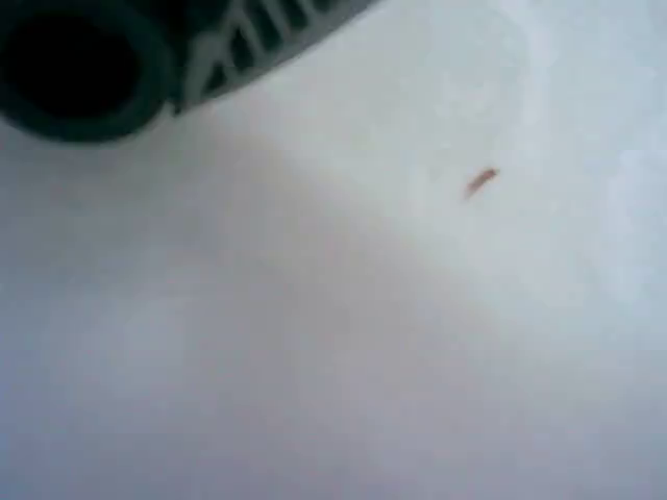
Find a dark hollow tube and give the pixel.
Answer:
(74, 68)

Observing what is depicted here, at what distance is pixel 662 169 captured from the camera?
0.13 m
